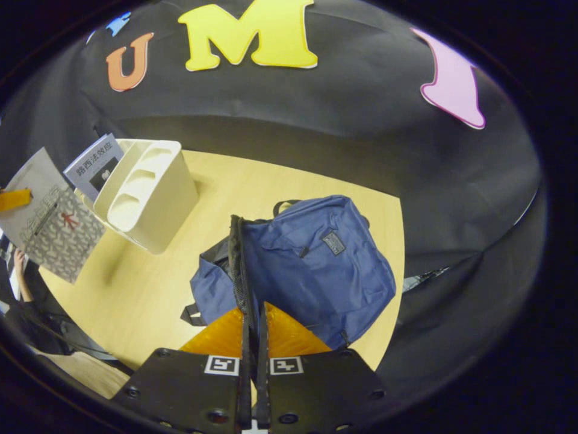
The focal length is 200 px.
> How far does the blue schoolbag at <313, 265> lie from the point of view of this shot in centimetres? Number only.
37.1
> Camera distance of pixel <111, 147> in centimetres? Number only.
35.1
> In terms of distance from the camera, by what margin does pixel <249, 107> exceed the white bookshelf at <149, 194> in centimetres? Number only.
13.4
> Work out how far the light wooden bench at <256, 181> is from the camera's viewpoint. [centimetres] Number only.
55.3
